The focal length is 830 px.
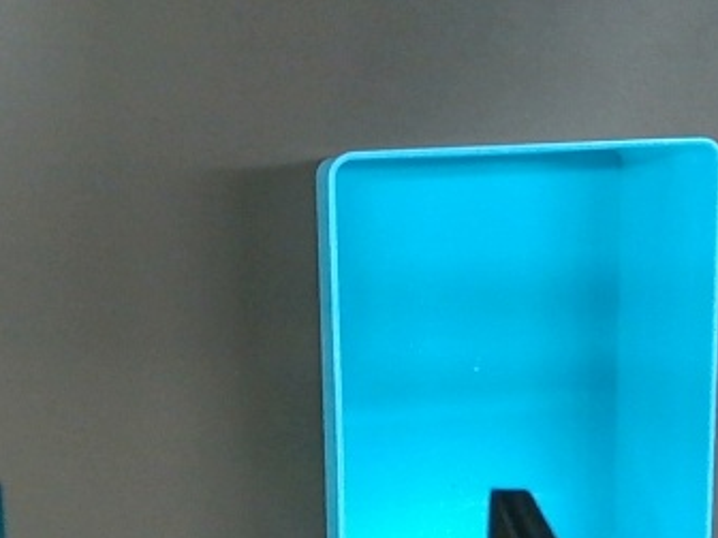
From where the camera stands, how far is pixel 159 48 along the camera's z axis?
50.1cm

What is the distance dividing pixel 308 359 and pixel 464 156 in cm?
17.2

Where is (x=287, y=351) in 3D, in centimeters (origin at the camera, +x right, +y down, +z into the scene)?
(-4.8, 5.4, 55.4)

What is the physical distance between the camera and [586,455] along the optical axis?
62.0cm

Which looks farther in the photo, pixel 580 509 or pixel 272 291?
pixel 580 509

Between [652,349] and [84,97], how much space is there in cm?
40.7

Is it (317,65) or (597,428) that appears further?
(597,428)

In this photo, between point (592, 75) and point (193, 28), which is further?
point (592, 75)

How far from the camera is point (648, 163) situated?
0.565 metres

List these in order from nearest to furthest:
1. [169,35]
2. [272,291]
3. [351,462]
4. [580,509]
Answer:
[169,35] → [272,291] → [351,462] → [580,509]

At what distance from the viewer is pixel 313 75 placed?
20.69 inches

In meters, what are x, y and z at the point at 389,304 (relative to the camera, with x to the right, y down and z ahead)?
(0.020, 0.023, 0.568)

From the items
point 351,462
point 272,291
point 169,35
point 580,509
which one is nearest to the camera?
point 169,35

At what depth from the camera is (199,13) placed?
50.3 centimetres

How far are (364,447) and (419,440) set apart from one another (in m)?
0.040

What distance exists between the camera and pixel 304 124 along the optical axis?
1.739ft

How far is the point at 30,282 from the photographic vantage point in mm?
509

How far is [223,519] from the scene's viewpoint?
564 mm

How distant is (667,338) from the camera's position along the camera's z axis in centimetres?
55.8

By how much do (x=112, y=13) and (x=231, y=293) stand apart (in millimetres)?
192

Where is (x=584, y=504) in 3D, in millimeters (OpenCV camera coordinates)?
(163, 171, 626)

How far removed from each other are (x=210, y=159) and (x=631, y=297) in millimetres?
307

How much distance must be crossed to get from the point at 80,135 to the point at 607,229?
365 mm
